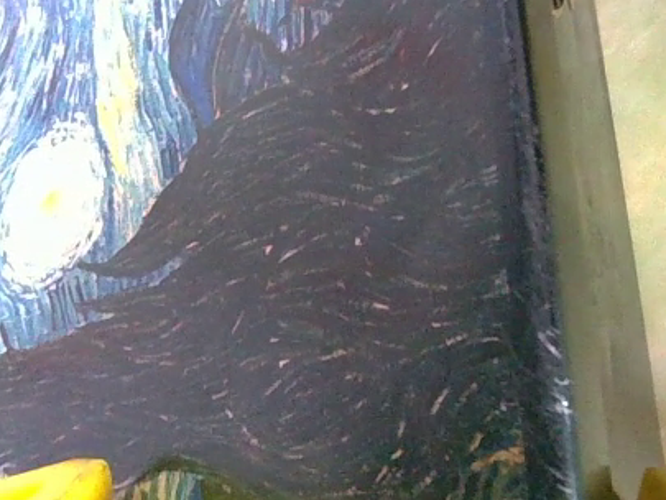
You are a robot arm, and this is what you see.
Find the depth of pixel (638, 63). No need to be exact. It's 15cm away.
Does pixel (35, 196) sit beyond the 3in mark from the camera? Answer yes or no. Yes.
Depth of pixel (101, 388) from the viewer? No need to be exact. The camera is 10cm from pixel (101, 388).
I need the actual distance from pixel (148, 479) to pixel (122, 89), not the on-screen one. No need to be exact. Best guess: 7cm.
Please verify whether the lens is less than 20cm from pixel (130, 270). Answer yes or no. Yes.
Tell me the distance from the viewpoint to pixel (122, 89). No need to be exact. 12cm from the camera.
